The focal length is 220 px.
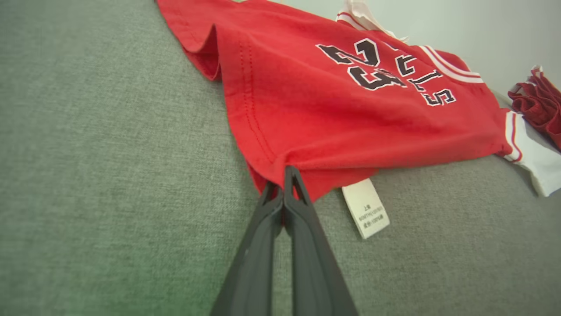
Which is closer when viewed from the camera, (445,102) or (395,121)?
(395,121)

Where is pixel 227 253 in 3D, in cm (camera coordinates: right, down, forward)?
(-2.3, 4.6, 9.7)

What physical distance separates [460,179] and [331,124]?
0.12 meters

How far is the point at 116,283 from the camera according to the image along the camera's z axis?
0.08m

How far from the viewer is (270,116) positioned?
14.9 centimetres

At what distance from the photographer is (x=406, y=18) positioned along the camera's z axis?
1.800 feet

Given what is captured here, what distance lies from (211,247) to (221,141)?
0.06 meters

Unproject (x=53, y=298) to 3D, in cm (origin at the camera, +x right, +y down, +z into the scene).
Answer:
(-8.4, 5.5, 7.4)

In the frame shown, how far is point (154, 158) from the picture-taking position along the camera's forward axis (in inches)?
4.37

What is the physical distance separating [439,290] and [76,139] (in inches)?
8.48

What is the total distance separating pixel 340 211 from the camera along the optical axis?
0.411 feet

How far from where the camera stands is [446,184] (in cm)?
16.7

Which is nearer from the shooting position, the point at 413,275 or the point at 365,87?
the point at 413,275

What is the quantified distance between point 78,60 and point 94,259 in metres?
0.12

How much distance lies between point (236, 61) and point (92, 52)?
97 millimetres

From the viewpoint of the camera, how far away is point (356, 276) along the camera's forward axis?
0.11m

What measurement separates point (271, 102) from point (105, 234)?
0.12 meters

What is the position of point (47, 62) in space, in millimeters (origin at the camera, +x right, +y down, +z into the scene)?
(-143, -55, 124)

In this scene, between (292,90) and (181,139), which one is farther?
(292,90)

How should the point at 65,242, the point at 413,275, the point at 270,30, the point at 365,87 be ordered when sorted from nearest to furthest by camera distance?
the point at 65,242 < the point at 413,275 < the point at 365,87 < the point at 270,30

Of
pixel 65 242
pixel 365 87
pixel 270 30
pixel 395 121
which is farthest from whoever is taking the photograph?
pixel 270 30

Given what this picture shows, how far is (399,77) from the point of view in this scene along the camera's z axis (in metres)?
0.26

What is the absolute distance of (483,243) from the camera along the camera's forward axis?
14.8 centimetres
